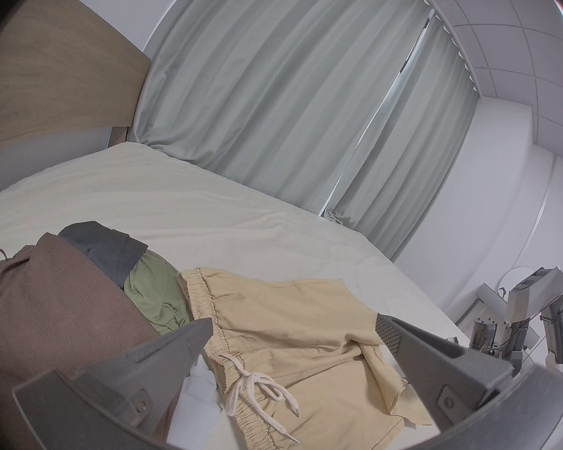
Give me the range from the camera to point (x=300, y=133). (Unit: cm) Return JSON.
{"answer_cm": 106.3}
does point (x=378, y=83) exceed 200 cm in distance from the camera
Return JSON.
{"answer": false}
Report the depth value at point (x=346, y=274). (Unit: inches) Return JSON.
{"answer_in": 24.3}
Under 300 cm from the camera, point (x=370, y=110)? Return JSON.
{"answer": true}
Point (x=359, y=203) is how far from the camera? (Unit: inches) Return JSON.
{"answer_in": 56.7}
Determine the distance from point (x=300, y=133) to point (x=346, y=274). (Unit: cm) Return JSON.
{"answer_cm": 90.3}
